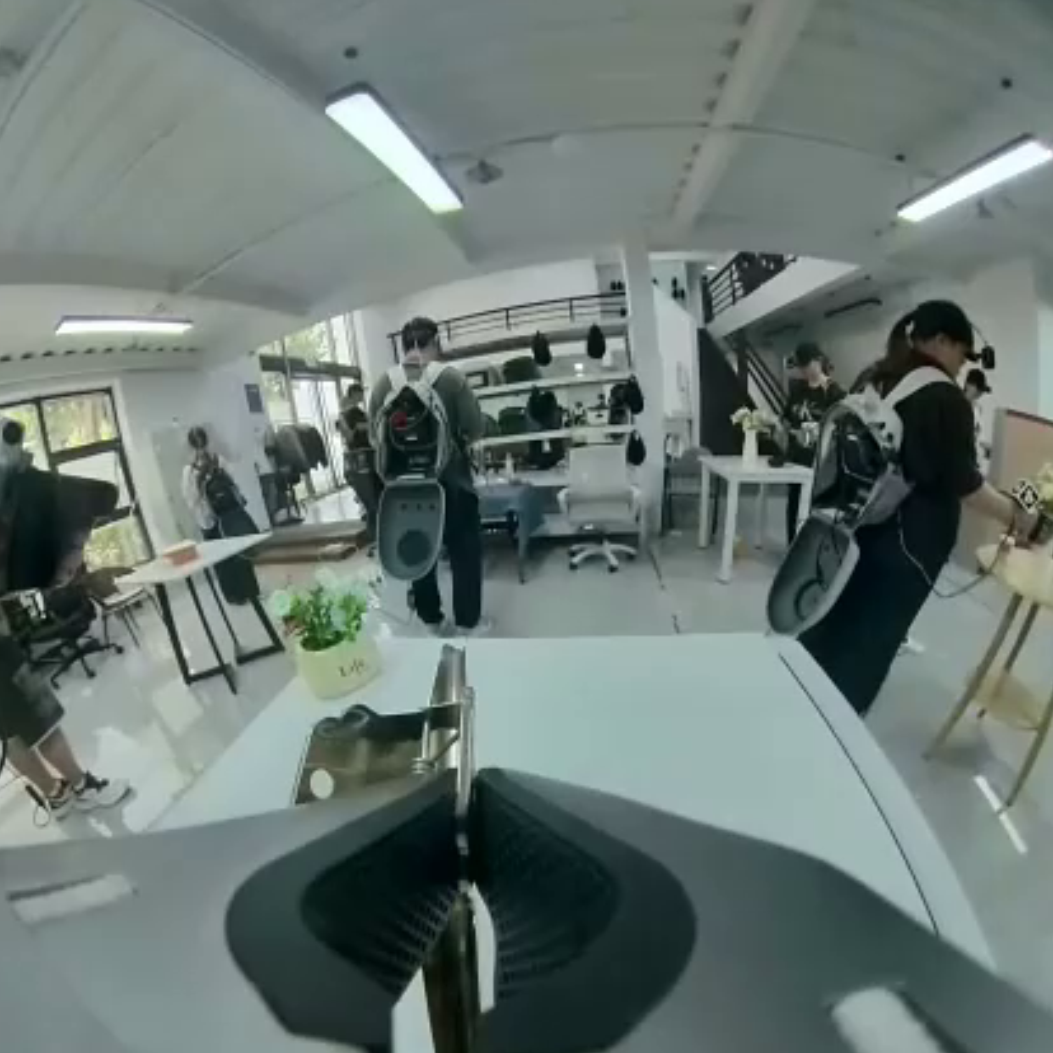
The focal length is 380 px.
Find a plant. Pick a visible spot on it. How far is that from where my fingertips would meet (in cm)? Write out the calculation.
Where the fingertips would meet: pixel (453, 763), depth ~ 10.7 cm
Plant: pixel (326, 611), depth ~ 49.9 cm
Forward = object depth - fingertip depth = 49.9 - 10.7 = 39.2 cm
Right of the fingertips ~ -19.6 cm
Down from the fingertips ~ -1.3 cm
Distance = sqrt(forward**2 + right**2 + down**2) = sqrt(39.2**2 + (-19.6)**2 + (-1.3)**2) = 43.8 cm
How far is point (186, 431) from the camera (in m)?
3.797
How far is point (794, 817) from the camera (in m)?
0.262
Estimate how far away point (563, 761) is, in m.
0.388
